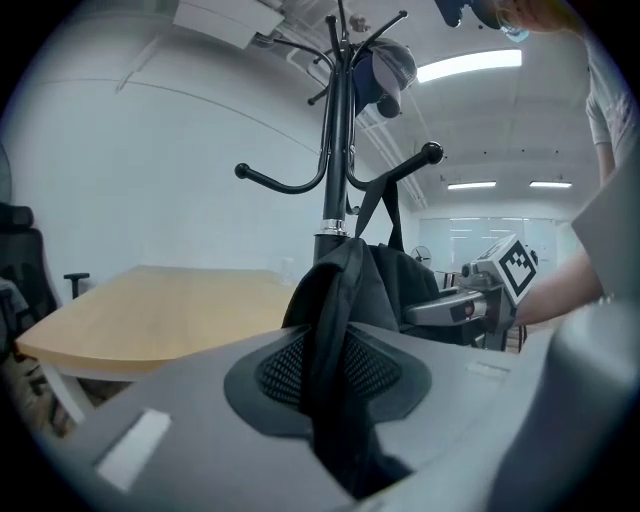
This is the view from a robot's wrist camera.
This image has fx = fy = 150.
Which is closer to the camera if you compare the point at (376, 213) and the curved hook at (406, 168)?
Weighing the point at (376, 213) against the curved hook at (406, 168) for camera distance, the nearer is the curved hook at (406, 168).
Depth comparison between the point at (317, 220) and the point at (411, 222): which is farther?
Of the point at (317, 220) and the point at (411, 222), the one farther from the camera is the point at (411, 222).
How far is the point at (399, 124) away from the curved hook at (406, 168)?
The distance of the point at (399, 124) from the curved hook at (406, 168) is about 3.56 m.
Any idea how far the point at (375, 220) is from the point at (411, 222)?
Between the point at (375, 220) and the point at (411, 222), the distance is 2.53 m.
